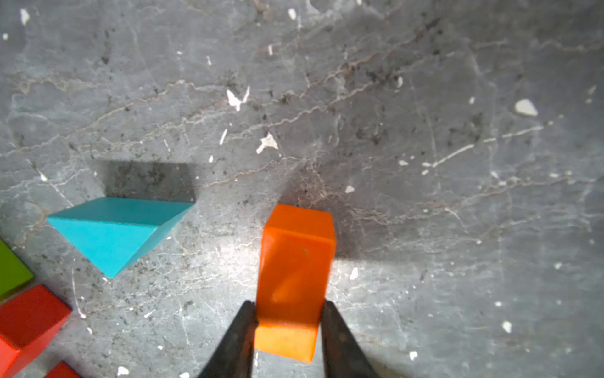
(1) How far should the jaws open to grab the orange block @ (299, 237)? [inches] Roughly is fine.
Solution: Around 1 inch across.
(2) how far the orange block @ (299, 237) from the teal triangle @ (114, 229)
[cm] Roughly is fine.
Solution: ~8 centimeters
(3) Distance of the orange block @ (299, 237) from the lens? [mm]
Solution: Close to 83 millimeters.
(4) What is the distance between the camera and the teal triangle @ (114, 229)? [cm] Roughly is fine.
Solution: I'd estimate 9 centimeters.
